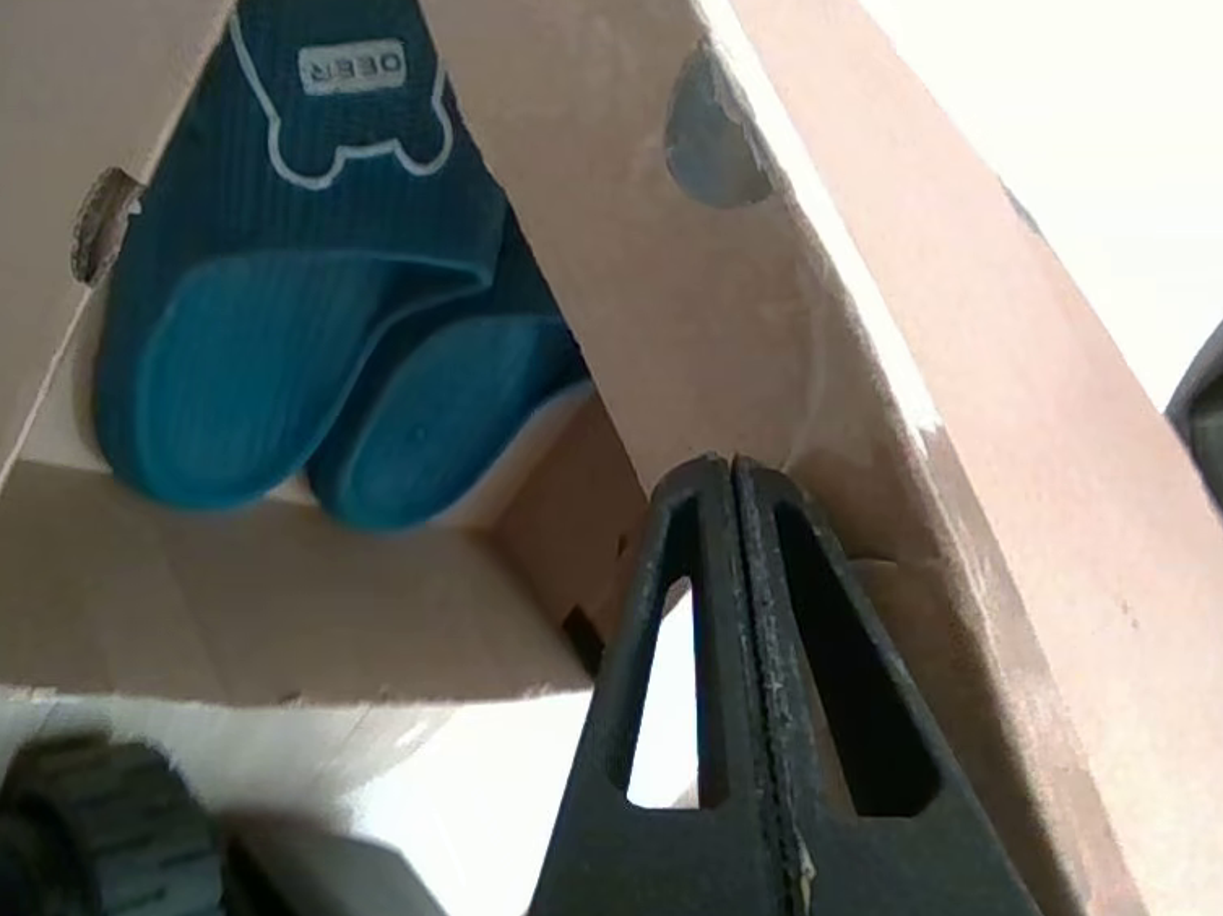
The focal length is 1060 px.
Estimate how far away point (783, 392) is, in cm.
13.8
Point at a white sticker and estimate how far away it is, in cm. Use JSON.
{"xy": [358, 67], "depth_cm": 32.4}
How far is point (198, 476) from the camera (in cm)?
39.4
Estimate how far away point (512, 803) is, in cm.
85.6
